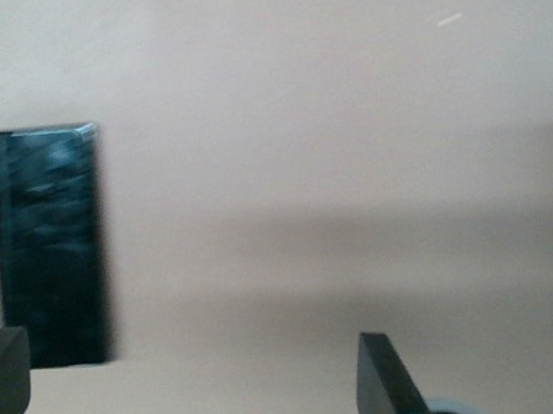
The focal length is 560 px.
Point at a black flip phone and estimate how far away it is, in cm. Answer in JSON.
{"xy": [44, 168], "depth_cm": 36.9}
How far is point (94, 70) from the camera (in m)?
0.366
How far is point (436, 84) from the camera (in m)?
0.363
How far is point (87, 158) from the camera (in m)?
0.368
